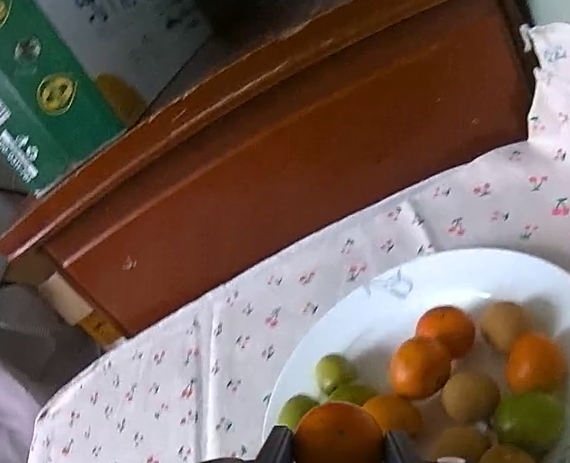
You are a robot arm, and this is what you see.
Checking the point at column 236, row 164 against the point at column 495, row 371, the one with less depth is the point at column 495, row 371.
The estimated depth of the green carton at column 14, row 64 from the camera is 33.1cm.
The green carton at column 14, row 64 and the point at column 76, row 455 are 33.2cm apart.
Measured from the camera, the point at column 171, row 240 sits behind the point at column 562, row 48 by 13.7cm.
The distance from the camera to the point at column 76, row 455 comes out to 40.0cm.
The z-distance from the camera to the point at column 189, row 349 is 41.7cm.
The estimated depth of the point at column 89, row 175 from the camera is 37.8cm.
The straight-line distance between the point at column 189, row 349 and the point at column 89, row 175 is 16.6cm.
